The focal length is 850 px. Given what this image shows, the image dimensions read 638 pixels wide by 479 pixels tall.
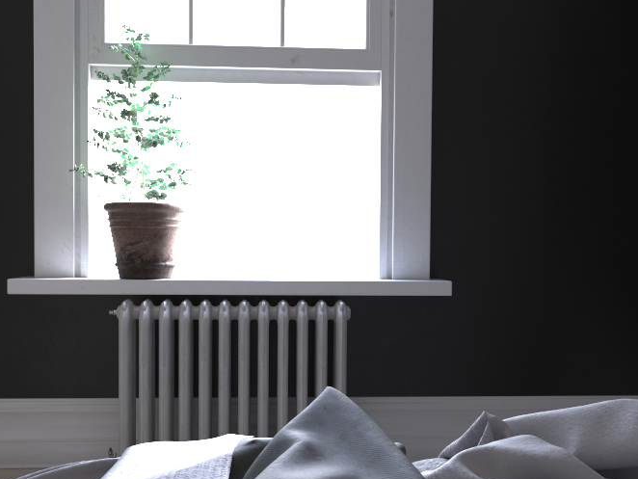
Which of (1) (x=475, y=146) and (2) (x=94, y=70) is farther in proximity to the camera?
(1) (x=475, y=146)

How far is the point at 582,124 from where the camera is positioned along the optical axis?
167 inches

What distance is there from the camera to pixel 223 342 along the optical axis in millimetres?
3752

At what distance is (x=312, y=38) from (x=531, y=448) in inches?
119

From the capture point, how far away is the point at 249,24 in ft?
13.3

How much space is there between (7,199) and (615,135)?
9.76ft

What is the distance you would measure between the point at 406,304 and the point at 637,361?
1.21m

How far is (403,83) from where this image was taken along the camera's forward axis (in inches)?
160

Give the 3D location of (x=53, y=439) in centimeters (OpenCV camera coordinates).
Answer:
(-127, 95, 407)

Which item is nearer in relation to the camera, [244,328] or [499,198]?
[244,328]

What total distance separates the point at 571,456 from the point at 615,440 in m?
0.10

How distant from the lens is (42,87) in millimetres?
3961

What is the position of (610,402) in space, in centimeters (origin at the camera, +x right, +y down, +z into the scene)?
(51, 28, 148)

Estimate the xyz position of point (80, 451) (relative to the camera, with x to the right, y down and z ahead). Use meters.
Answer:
(-1.14, 1.01, 4.06)

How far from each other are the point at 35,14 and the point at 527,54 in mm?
2338

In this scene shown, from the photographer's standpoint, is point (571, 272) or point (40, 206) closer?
point (40, 206)

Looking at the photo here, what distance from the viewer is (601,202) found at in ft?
13.9

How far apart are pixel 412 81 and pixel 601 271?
4.41 feet

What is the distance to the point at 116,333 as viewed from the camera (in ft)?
13.5

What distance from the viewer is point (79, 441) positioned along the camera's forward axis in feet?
13.4

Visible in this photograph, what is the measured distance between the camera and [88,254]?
13.1ft
